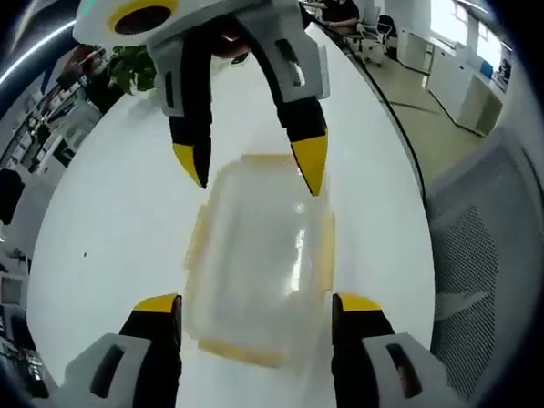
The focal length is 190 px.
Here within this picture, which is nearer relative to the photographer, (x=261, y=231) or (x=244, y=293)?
(x=244, y=293)

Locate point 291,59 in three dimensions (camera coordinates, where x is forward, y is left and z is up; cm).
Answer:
(7.6, -1.0, 7.2)

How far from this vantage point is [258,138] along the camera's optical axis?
0.312 meters

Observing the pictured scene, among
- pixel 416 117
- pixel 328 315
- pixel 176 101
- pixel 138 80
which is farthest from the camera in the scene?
pixel 416 117

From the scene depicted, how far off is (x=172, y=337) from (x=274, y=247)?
0.163 m

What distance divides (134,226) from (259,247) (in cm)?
22.6

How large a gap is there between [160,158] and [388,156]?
41.9cm

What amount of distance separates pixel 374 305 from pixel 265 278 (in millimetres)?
137

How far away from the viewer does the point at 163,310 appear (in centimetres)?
7.5

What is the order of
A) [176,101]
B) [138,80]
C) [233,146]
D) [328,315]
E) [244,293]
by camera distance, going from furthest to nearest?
[138,80], [233,146], [244,293], [328,315], [176,101]

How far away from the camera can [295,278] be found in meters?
0.197

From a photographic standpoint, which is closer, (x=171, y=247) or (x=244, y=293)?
(x=244, y=293)

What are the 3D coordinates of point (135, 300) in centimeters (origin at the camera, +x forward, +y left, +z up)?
(20.4, 20.0, -14.3)

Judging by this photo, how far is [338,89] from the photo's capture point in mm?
362

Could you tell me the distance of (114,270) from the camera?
23.4 centimetres

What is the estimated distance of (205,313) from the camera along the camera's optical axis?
189 millimetres

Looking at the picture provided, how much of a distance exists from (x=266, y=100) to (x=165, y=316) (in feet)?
1.343

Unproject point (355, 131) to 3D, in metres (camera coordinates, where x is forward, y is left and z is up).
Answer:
(0.288, -0.142, 0.122)

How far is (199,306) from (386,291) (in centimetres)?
21.6

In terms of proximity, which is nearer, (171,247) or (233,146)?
(171,247)

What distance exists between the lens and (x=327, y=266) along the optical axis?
0.197m

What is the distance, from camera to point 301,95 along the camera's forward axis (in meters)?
0.091

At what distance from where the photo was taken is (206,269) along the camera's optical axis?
21.6 cm
